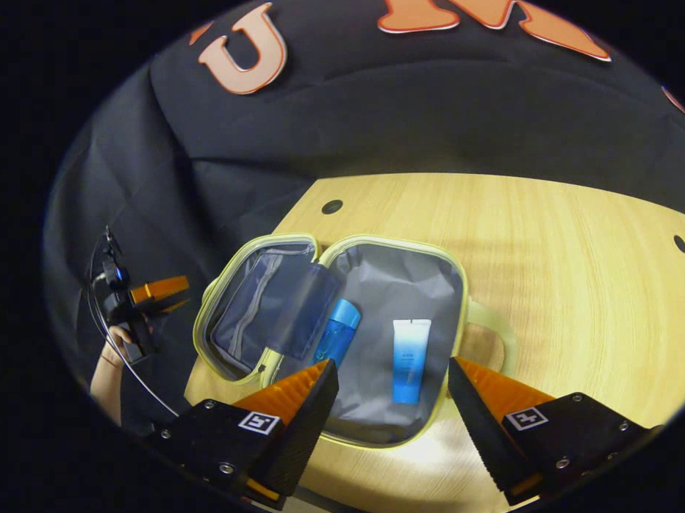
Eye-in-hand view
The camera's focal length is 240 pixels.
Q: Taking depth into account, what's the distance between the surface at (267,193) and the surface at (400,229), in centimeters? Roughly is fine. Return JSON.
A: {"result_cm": 45}
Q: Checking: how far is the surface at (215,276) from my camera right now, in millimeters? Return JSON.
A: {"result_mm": 931}
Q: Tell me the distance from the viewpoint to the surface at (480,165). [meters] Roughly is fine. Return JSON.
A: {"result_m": 0.40}
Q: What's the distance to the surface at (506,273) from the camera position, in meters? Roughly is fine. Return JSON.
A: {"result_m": 0.28}
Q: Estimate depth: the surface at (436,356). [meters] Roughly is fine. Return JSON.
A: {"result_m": 0.23}
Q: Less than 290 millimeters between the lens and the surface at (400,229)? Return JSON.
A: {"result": false}
